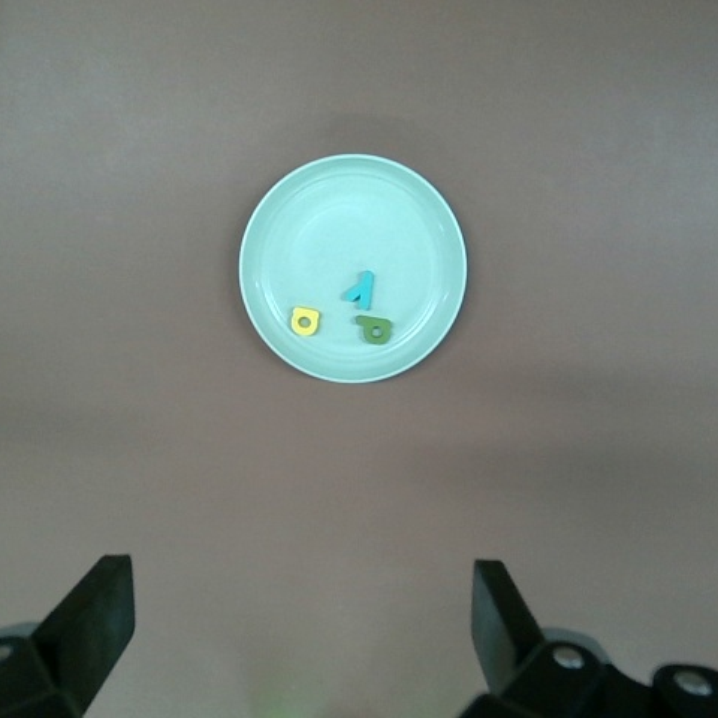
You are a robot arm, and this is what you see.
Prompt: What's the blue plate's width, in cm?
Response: 19.8 centimeters

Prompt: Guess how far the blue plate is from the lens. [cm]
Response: 52.0 centimeters

